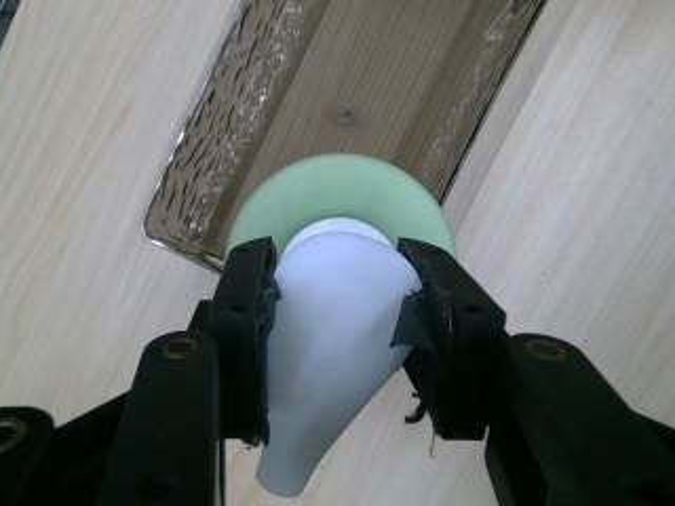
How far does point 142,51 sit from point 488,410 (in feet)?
1.170

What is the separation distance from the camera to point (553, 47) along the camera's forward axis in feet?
1.092

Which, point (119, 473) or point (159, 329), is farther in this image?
point (159, 329)

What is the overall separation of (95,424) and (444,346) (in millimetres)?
59

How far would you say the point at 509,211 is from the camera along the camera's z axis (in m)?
0.340

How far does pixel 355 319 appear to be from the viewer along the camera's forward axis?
0.313ft

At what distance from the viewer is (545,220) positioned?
339mm

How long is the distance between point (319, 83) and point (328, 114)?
0.078 feet

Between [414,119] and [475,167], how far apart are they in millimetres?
56

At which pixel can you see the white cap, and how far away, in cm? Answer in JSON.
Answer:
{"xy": [334, 348], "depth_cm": 9.5}

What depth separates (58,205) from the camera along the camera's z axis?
1.126ft

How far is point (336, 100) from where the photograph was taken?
335 mm

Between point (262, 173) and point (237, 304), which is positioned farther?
point (262, 173)

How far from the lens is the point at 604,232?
1.114ft

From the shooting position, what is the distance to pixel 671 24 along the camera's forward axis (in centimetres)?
33.3

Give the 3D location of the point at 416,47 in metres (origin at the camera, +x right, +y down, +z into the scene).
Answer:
(0.056, -0.147, 0.333)

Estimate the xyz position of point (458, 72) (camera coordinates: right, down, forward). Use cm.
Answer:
(8.5, -12.8, 33.4)

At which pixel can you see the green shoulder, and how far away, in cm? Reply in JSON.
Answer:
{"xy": [338, 184], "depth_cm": 15.4}

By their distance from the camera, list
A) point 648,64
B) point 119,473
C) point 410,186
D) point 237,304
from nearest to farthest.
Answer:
1. point 119,473
2. point 237,304
3. point 410,186
4. point 648,64
